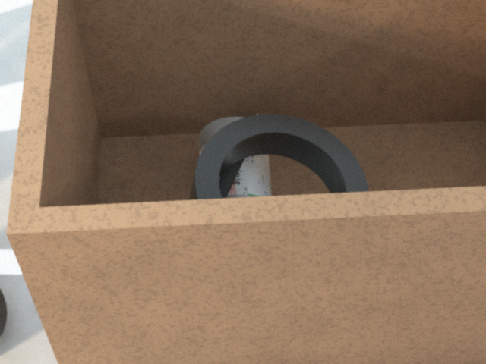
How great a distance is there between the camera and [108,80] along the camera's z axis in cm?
60.8

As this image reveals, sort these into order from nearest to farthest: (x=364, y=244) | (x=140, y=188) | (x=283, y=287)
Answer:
(x=364, y=244) → (x=283, y=287) → (x=140, y=188)

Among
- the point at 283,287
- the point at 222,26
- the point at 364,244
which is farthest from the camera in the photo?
the point at 222,26

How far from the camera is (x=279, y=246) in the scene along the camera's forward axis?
1.423 feet

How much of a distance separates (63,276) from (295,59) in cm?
23.4

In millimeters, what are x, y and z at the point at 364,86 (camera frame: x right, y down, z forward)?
(82, -65, 627)

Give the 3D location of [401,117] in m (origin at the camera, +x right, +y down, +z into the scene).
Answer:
(0.112, -0.046, 0.656)

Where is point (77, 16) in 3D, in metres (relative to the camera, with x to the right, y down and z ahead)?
(-0.100, -0.100, 0.561)

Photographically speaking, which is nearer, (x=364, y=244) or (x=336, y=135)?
(x=364, y=244)

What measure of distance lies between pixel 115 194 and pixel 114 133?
50mm

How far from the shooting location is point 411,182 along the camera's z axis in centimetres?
63.3

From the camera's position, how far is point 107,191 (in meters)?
0.63

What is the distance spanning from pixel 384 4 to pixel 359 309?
0.636 feet

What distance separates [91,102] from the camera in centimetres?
61.5

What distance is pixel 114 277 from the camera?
1.471 feet

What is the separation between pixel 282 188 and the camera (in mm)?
630

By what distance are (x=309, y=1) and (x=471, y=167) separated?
6.82 inches

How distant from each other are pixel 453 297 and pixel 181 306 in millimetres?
142

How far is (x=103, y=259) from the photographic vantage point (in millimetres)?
435

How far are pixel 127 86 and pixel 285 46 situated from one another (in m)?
0.11

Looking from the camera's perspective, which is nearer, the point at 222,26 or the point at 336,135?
the point at 222,26

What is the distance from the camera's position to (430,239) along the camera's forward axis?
1.429 feet
